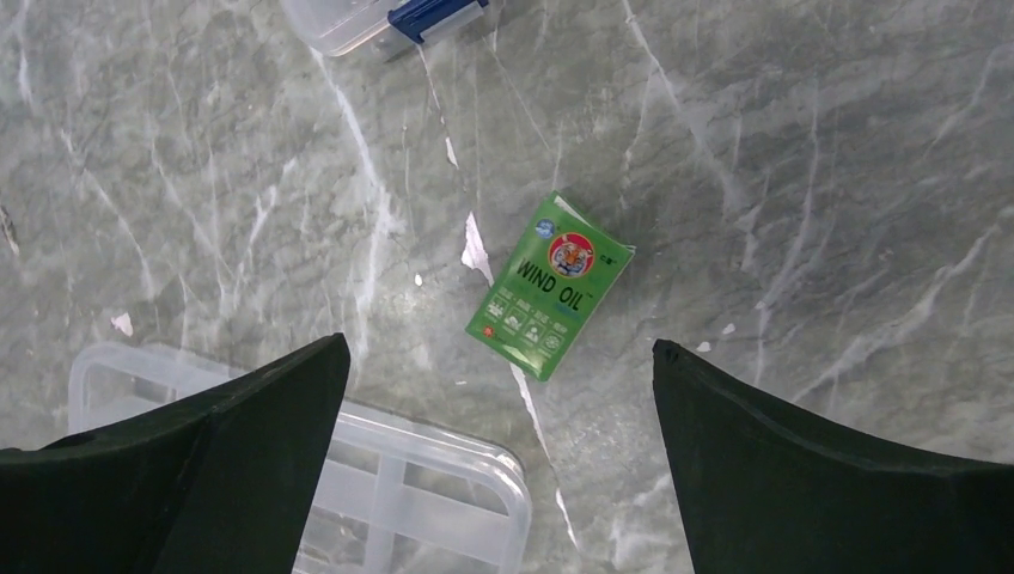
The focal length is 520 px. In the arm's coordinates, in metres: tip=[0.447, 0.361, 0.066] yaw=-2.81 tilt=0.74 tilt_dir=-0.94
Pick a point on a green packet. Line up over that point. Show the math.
Green packet: at (568, 262)
Spot straight below the gripper: (525, 323)
Gap right in the picture ≈ 0.015 m
Gap up in the picture ≈ 0.021 m
Picture right, in the arm's axes = (cos(yaw), sin(yaw)) = (cos(-2.81), sin(-2.81)) = (-0.946, -0.326)
Picture up, in the arm's axes = (-sin(yaw), cos(yaw)) = (0.326, -0.946)
Move = gap right * picture right + gap up * picture up = 0.015 * (-0.946, -0.326) + 0.021 * (0.326, -0.946) = (-0.007, -0.025) m
Goal = tip + move = (0.447, 0.361) + (-0.007, -0.025) = (0.440, 0.336) m
Distance to move = sqrt((-0.007)^2 + (-0.025)^2) = 0.026 m
Lined up before moving (within 0.02 m)? 0.026 >= 0.02, so no
